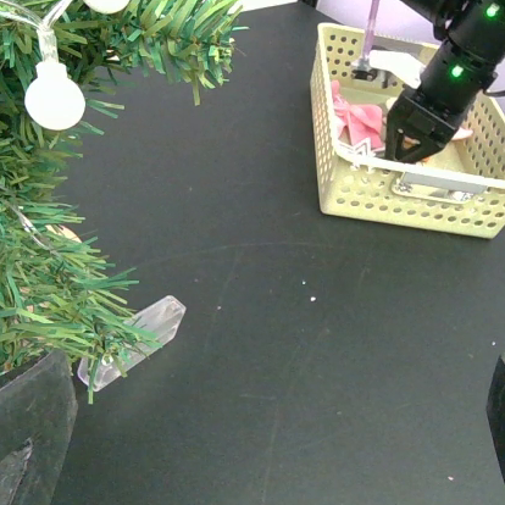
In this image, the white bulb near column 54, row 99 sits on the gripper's left.
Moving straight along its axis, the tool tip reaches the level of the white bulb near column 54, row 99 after 0.062 m.
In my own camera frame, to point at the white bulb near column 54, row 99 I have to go up.
